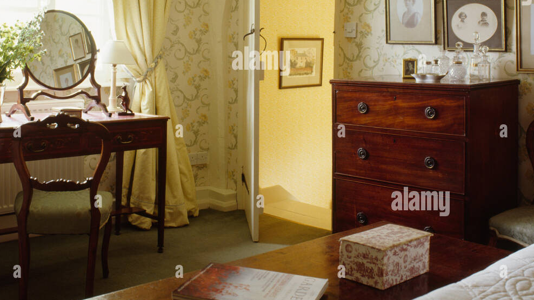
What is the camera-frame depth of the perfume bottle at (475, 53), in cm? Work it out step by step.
Opposite edges: (478, 32), (472, 78)
Real size parallel to the image plane ≈ 26.9 cm
Size in pixels = sqrt((478 - 472)^2 + (78 - 32)^2) = 46 px
Focal length ≈ 570 px
Depth = focal length * real size / size in pixels = 570 * 26.9 / 46 = 333.3 cm
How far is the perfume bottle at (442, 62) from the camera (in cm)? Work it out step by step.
Opposite edges: (443, 49), (443, 76)
Real size parallel to the image plane ≈ 15.8 cm
Size in pixels = 76 - 49 = 27 px
Depth = focal length * real size / size in pixels = 570 * 15.8 / 27 = 333.6 cm
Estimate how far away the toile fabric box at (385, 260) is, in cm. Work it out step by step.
Opposite edges: (339, 256), (429, 256)
Real size parallel to the image plane ≈ 23.3 cm
Size in pixels = 429 - 339 = 90 px
Depth = focal length * real size / size in pixels = 570 * 23.3 / 90 = 147.6 cm
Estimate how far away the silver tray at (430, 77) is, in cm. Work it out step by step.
Opposite edges: (412, 76), (444, 76)
Real size parallel to the image plane ≈ 17.3 cm
Size in pixels = 444 - 412 = 32 px
Depth = focal length * real size / size in pixels = 570 * 17.3 / 32 = 308.2 cm
